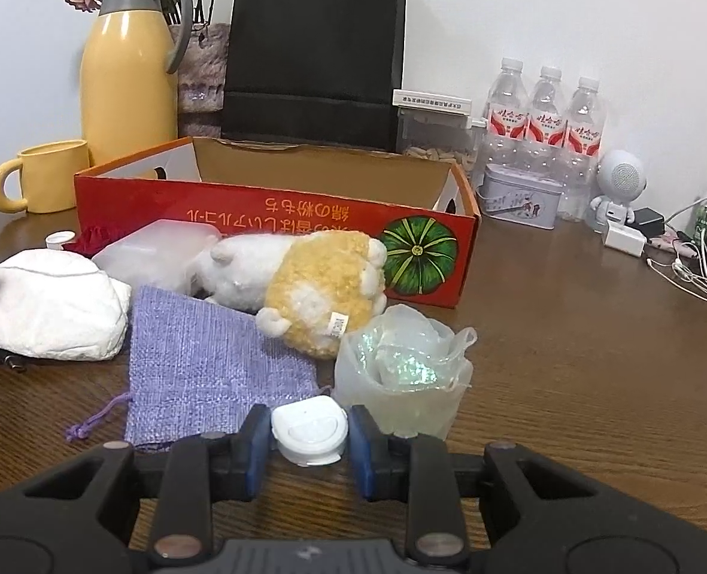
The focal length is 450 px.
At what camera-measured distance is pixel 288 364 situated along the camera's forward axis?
0.21 m

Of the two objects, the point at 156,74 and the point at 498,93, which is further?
the point at 498,93

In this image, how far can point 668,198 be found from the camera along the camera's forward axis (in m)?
0.61

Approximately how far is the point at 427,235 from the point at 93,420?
0.755 feet

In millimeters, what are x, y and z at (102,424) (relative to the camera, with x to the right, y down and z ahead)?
(-116, 63, 176)

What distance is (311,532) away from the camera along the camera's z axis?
0.15 m

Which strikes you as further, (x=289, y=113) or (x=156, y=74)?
(x=289, y=113)

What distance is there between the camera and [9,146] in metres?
0.86

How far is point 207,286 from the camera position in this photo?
0.877 feet

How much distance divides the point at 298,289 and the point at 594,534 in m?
0.17

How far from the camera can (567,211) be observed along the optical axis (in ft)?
2.10

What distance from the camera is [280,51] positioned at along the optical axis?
572mm

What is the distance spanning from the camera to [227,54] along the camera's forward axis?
0.59 meters

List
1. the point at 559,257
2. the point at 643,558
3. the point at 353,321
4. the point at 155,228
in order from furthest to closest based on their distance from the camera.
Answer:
the point at 559,257 → the point at 155,228 → the point at 353,321 → the point at 643,558

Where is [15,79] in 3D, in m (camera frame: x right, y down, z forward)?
(-0.812, -0.531, 0.778)

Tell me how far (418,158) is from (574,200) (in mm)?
305

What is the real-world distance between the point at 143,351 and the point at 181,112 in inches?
21.19

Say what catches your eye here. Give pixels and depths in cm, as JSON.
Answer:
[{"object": "white strip label", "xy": [432, 101], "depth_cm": 50.8}, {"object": "red cardboard box", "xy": [276, 212], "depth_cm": 30.6}, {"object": "small white case", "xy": [310, 431], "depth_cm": 13.5}]
